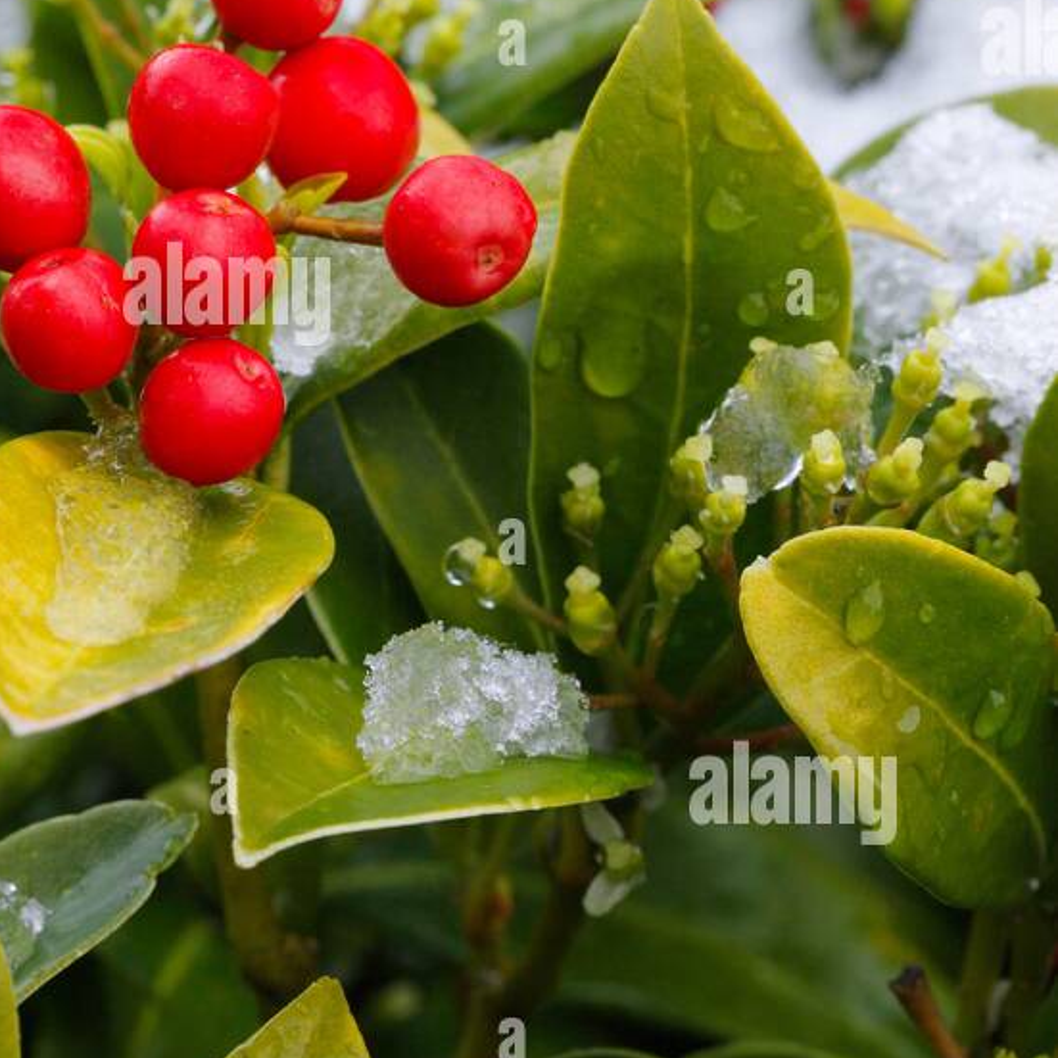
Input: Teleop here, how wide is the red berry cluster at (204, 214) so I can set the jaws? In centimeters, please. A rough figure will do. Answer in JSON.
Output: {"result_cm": 3}
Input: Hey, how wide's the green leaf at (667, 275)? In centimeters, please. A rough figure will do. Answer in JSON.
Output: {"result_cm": 2}
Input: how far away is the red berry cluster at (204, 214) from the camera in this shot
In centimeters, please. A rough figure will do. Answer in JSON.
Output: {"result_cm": 22}
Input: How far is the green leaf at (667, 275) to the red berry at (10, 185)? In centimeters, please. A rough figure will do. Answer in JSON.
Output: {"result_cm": 4}
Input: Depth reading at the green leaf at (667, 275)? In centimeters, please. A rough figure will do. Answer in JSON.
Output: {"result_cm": 24}
